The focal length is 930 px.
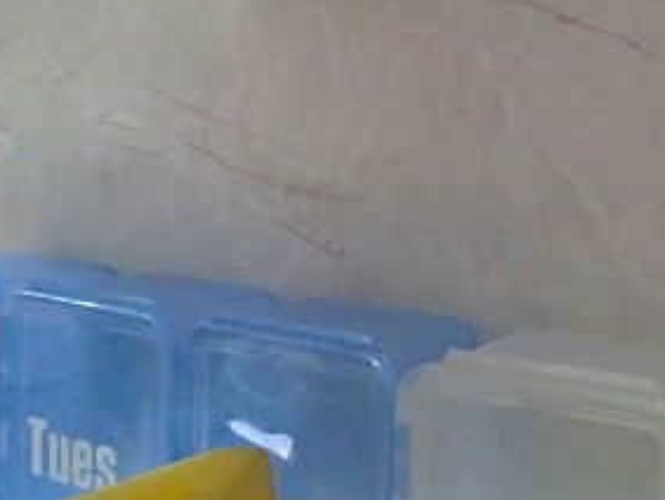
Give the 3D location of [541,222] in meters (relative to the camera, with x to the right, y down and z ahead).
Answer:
(0.024, -0.003, 0.104)

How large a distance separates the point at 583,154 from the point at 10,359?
0.251 ft

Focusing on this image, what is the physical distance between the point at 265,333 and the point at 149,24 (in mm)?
54

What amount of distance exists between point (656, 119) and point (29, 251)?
101 millimetres

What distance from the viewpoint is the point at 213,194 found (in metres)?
0.132

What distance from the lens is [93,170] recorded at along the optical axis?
14.5 centimetres

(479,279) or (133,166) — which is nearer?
(479,279)

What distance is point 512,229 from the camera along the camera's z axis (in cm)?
10.7

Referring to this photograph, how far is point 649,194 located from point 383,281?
3.6cm

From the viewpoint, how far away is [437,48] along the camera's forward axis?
11.0 centimetres

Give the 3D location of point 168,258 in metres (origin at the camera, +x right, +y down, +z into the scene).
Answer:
(-0.023, 0.001, 0.138)

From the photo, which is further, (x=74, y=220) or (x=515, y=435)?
(x=74, y=220)

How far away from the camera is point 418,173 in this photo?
0.113 metres

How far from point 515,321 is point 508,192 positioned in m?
0.015

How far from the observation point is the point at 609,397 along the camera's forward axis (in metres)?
0.082

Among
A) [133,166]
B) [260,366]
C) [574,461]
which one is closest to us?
[574,461]

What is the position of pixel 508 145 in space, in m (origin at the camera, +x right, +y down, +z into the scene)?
(0.020, -0.012, 0.106)

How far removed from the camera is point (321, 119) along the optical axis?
12.0 centimetres

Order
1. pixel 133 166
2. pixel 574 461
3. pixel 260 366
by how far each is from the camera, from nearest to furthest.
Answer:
pixel 574 461
pixel 260 366
pixel 133 166

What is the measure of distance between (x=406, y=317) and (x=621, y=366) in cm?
3.1

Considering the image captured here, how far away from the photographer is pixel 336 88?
118 millimetres

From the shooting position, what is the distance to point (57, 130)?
0.486 ft

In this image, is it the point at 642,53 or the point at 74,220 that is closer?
the point at 642,53
